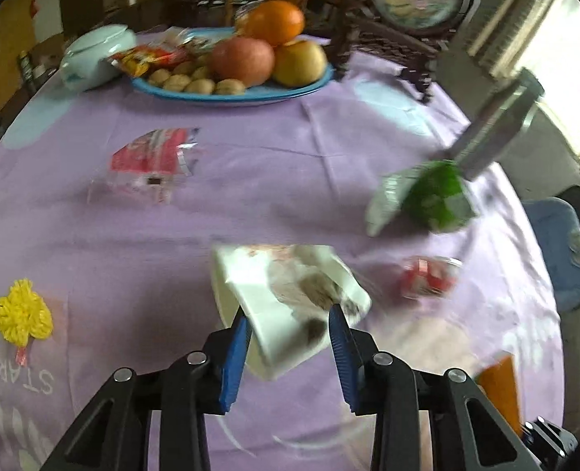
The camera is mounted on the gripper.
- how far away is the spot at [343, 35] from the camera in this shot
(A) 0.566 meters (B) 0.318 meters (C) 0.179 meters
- (B)
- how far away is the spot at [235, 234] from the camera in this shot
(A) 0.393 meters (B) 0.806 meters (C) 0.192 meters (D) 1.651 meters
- (C)
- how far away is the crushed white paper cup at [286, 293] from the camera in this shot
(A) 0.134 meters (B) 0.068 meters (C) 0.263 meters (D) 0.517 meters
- (A)
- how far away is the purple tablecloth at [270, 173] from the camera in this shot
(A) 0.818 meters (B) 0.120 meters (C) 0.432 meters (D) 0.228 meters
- (D)
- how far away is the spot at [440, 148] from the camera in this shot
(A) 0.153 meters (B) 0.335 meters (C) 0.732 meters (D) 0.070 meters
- (B)
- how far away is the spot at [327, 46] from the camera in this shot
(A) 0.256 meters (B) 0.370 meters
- (B)
